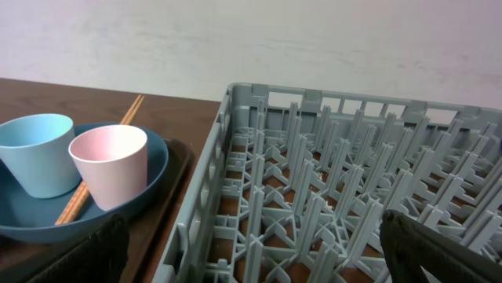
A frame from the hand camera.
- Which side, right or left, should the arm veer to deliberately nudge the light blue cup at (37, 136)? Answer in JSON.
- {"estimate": "left"}
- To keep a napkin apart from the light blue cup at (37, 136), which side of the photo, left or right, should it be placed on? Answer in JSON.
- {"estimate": "right"}
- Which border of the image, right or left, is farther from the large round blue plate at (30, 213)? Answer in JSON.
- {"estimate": "right"}
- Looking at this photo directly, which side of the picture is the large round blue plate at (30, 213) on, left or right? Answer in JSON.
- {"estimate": "left"}
